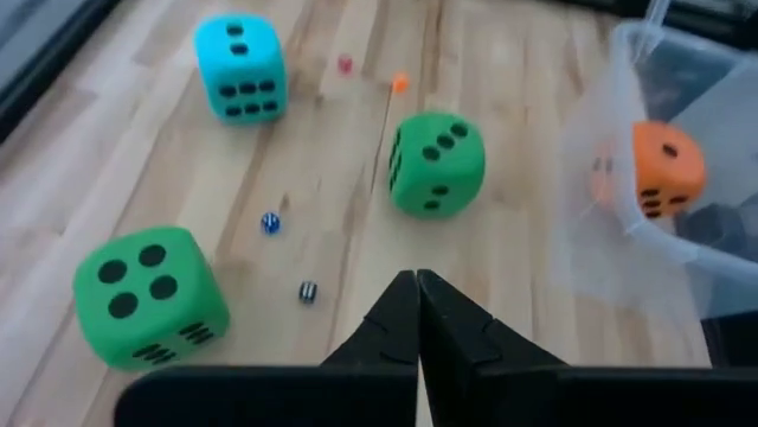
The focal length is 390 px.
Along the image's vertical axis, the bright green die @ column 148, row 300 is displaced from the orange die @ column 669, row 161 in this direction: down.
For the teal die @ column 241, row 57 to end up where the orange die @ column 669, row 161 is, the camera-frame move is 42.1 cm to the right, 9.6 cm down and 1.7 cm forward.
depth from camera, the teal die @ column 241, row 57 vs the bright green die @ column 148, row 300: farther
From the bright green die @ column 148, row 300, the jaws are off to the right as seen in the photo.
